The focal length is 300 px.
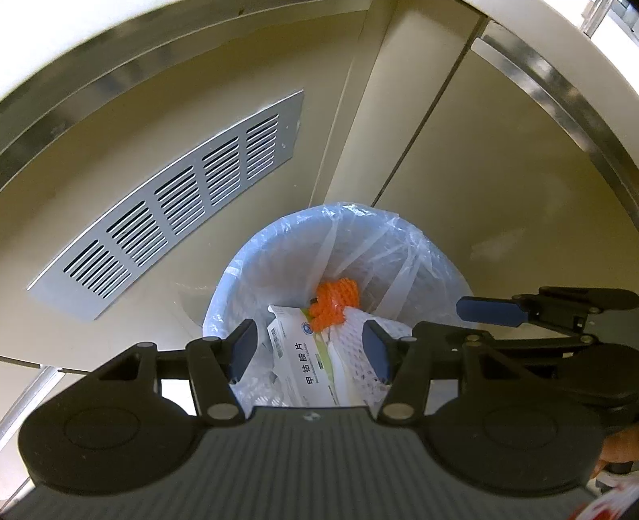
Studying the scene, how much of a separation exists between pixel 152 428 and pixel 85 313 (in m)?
0.175

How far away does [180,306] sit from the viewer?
12.06 inches

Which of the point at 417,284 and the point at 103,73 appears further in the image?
the point at 417,284

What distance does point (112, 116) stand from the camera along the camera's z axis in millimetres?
94

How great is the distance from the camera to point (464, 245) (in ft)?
1.047

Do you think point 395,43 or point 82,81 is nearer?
point 82,81

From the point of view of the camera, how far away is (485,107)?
19.8 centimetres

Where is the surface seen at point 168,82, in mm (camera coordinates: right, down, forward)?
(-68, -80, 105)

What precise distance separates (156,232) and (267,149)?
0.349ft

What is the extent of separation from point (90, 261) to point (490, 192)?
330mm

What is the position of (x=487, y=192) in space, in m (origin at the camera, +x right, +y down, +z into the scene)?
(0.164, -0.064, 0.254)

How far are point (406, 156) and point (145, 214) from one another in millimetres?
261

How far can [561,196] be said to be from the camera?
0.191 metres

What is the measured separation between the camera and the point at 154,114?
0.372 ft

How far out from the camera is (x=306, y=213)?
0.272m

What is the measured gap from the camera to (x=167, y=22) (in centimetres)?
7.0

